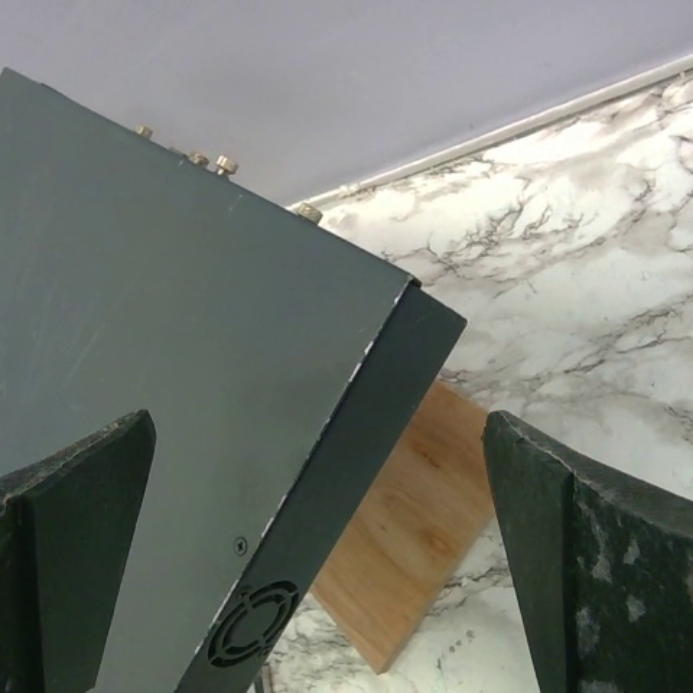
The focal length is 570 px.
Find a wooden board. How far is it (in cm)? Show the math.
Pixel: (425, 511)
Opposite edges: (349, 637), (485, 414)
Size in pixels = √((485 − 349)² + (637 − 414)²) = 261 px
Actual size ≈ 21.8 cm
Depth = focal length × actual size / size in pixels = 570 × 21.8 / 261 = 47.6 cm
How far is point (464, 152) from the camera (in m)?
0.569
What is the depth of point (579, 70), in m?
0.479
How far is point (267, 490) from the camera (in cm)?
17.6
